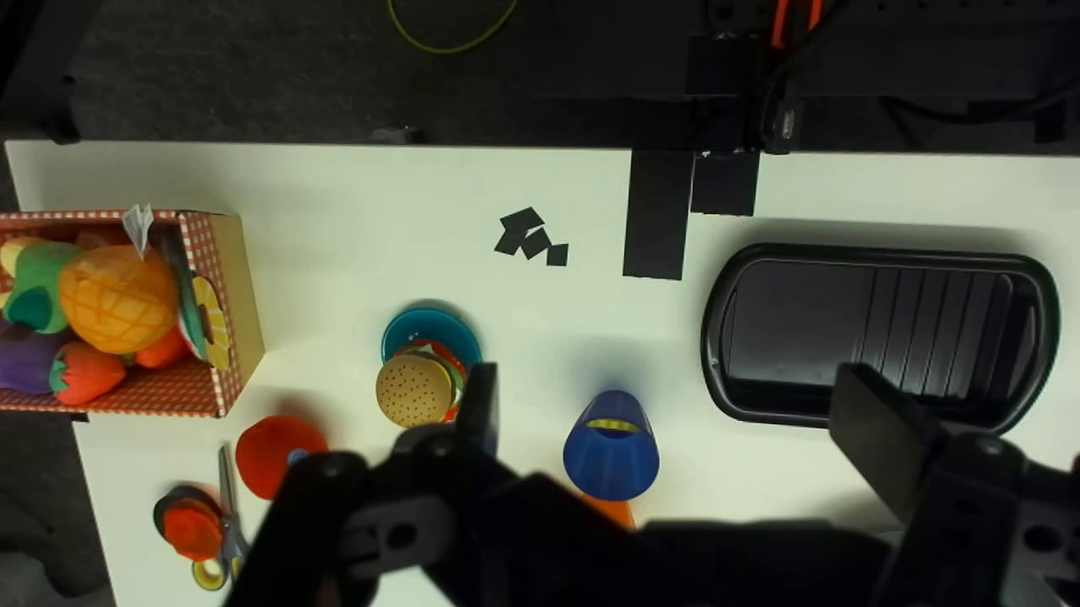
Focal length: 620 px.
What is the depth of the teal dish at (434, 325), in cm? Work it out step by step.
True span ~ 9.2 cm
Edge pixels: (385, 330), (478, 342)
Apparent span = sqrt((478 - 385)**2 + (342 - 330)**2) = 94 px
Depth = focal length * true span / apparent span = 620 * 9.2 / 94 = 60.7 cm
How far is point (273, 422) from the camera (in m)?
0.616
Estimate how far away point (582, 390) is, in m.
0.581
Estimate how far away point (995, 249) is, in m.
0.483
